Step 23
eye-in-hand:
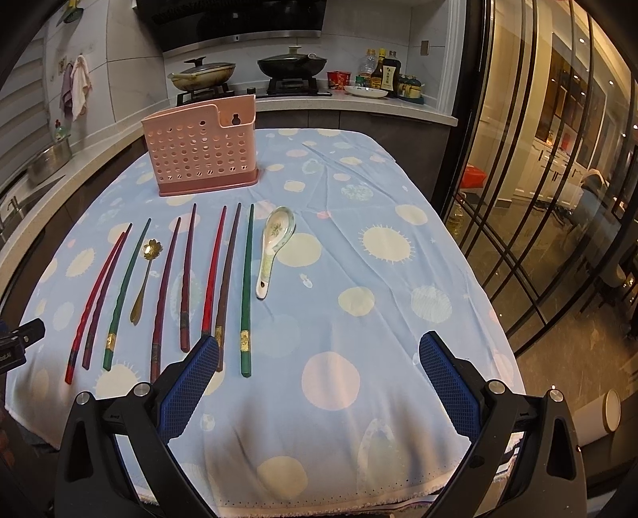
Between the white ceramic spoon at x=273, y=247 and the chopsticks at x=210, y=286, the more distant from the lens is the white ceramic spoon.
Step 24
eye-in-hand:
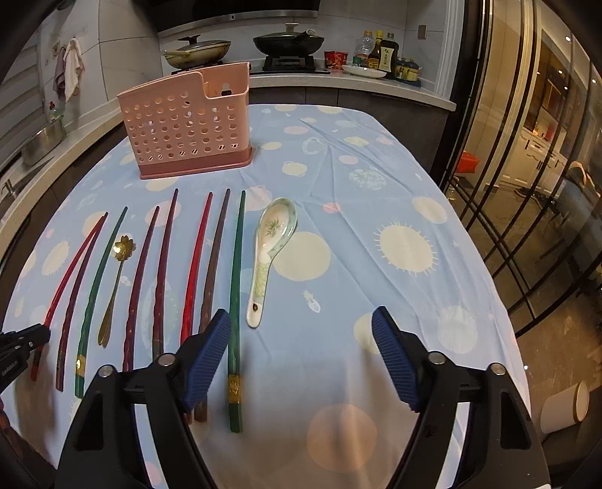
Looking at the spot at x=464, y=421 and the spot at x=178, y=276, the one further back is the spot at x=178, y=276.
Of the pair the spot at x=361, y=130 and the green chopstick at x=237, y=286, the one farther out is the spot at x=361, y=130.
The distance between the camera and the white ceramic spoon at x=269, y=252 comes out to 0.206 metres.
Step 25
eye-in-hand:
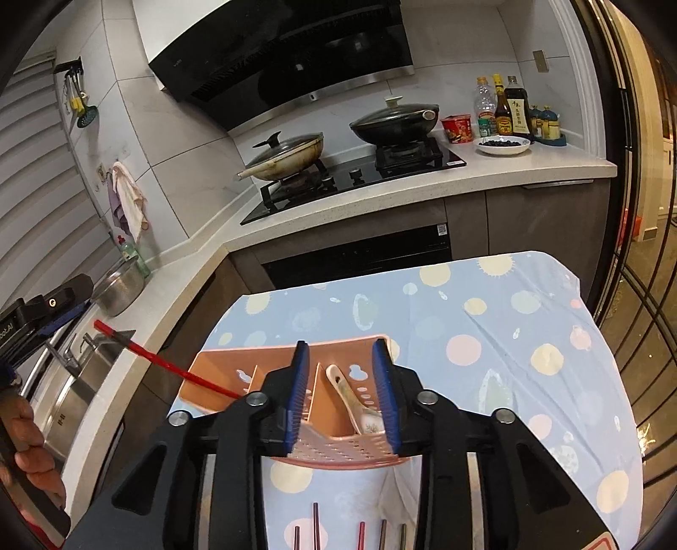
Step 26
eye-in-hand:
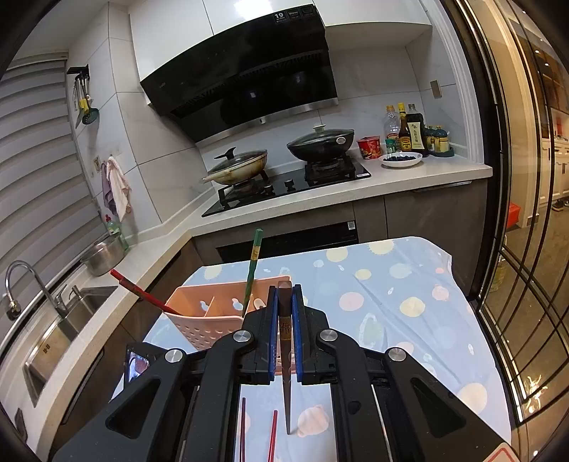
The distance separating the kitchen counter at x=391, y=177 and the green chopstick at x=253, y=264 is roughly 0.679 metres.
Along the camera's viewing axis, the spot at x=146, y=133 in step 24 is 0.238 metres out.
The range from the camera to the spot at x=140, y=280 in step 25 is 0.775 metres.
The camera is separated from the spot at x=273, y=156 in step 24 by 0.323 metres.
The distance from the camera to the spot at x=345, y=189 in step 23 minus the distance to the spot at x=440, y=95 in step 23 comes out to -0.475 metres.
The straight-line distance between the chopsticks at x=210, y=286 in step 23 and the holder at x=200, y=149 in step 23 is 0.231 metres.
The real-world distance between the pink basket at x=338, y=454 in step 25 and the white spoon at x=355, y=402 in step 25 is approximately 0.054 metres.
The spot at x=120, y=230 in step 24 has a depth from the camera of 0.217 metres.
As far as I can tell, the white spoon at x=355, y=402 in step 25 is 0.218 metres from the camera.
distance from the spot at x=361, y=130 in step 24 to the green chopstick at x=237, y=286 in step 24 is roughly 0.407 metres
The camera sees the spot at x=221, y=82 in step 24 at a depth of 0.251 metres.
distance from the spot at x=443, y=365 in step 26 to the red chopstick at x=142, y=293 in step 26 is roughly 0.428 metres
